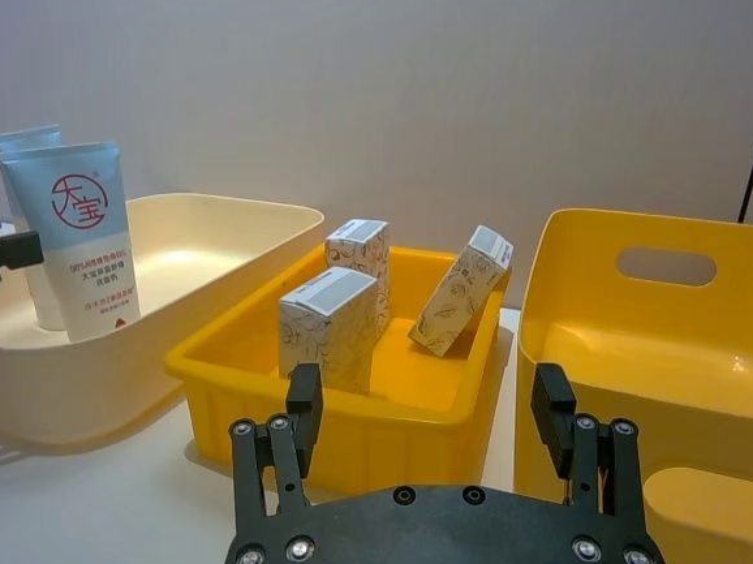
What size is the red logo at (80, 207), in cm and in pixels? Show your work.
Physical span ≈ 3.8 cm
Edge pixels: (80, 175), (80, 228)
Apparent span = 228 - 175 = 53 px
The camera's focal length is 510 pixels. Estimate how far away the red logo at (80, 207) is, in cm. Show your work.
Depth = focal length · physical span / apparent span = 510 · 3.8 / 53 = 36.6 cm
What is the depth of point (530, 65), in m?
0.448
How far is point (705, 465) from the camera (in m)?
0.189
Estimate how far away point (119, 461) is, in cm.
31.5
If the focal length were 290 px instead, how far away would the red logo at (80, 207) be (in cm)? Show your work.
Depth = focal length · physical span / apparent span = 290 · 3.8 / 53 = 20.8 cm
